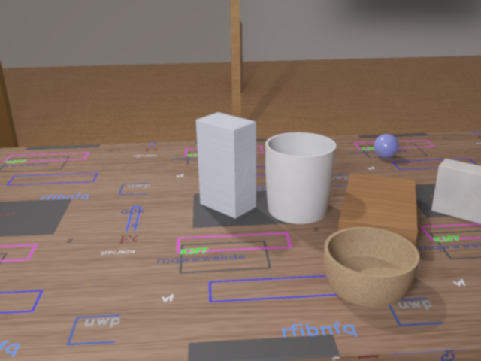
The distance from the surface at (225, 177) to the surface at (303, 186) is 10.0 centimeters.
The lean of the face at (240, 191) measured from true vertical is 0°.
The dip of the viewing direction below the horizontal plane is 25°.
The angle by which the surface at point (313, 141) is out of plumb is 0°.
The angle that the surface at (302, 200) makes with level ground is 86°.
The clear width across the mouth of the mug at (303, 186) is 8.3 centimeters.
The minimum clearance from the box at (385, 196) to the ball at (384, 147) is 12.4 centimeters.
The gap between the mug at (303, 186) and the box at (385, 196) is 1.8 centimeters.
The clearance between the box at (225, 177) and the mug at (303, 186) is 1.3 centimeters.
